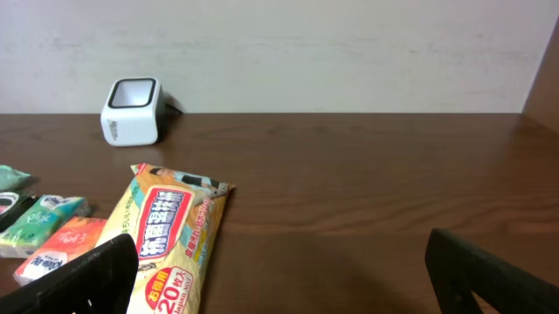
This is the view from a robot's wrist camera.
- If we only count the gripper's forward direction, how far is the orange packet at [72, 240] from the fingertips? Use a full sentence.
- The approach-axis offset between the TCP and the orange packet at [72, 240] is 142 mm.
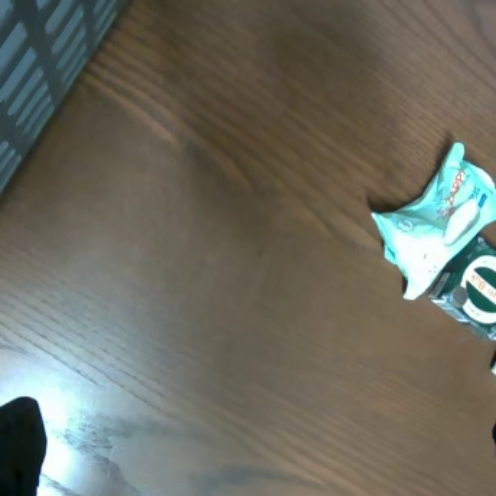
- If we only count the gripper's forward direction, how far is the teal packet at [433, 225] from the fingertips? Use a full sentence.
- The approach-axis offset between the TCP and the teal packet at [433, 225] is 270 mm.
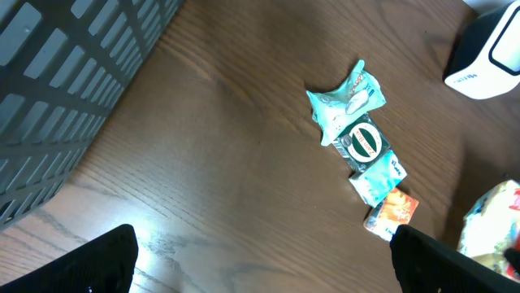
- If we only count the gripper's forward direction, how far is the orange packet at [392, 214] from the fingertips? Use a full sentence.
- The approach-axis offset between the TCP and the orange packet at [392, 214] is 230 mm.
